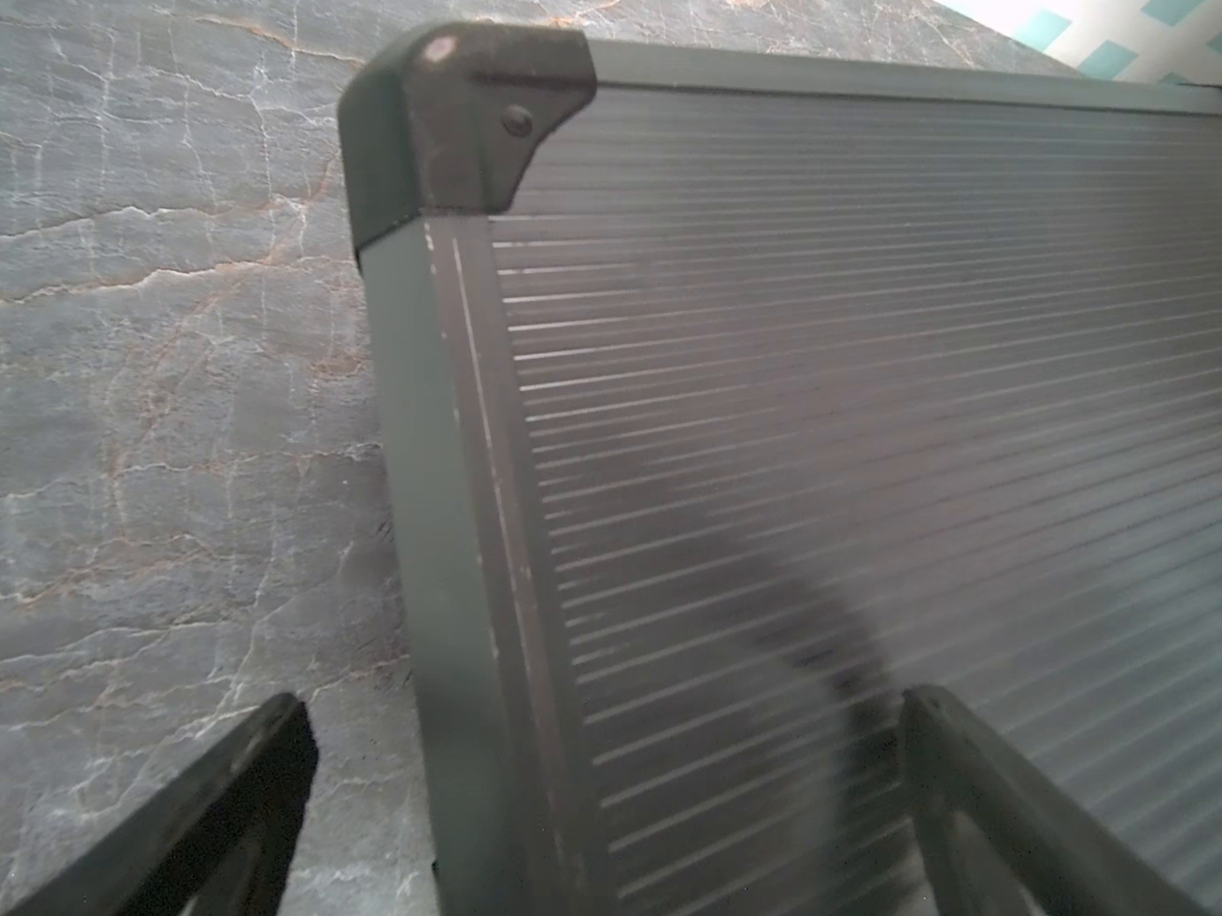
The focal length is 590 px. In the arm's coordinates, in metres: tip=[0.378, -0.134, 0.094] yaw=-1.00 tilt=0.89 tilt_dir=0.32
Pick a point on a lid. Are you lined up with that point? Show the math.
Lid: at (939, 383)
Spot straight below the gripper: (601, 727)
Error right in the picture ≈ 0.072 m
Error up in the picture ≈ 0.060 m
Picture right, in the arm's axes = (cos(yaw), sin(yaw)) = (cos(-1.00), sin(-1.00)) = (0.540, -0.841)
Picture up, in the arm's axes = (-sin(yaw), cos(yaw)) = (0.841, 0.540)
Move = error right × picture right + error up × picture up = 0.072 × (0.540, -0.841) + 0.060 × (0.841, 0.540) = (0.089, -0.028) m
Goal = tip + move = (0.378, -0.134) + (0.089, -0.028) = (0.467, -0.162) m
Length of the move = √(0.089² + (-0.028)²) = 0.093 m
Lined up (within 0.02 m)? 0.093 ≥ 0.02, so no
